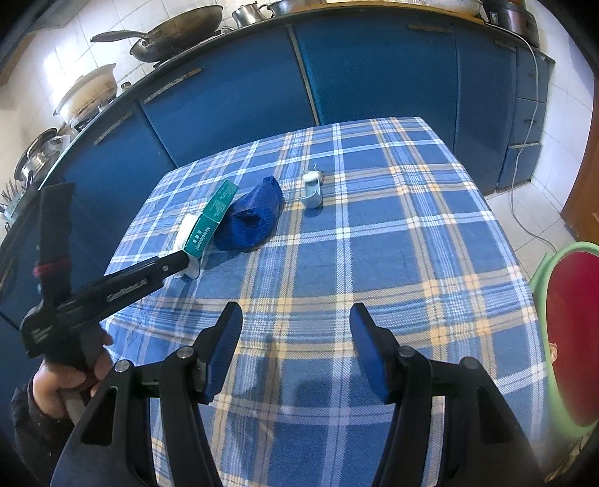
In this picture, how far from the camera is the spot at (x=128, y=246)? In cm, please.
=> 33.0cm
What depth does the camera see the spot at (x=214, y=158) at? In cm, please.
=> 42.3cm
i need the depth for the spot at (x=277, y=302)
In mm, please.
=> 185mm
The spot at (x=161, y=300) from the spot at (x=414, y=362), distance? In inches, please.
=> 10.0in
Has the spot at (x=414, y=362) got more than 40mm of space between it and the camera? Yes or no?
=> yes
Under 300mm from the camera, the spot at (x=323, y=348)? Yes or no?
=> yes
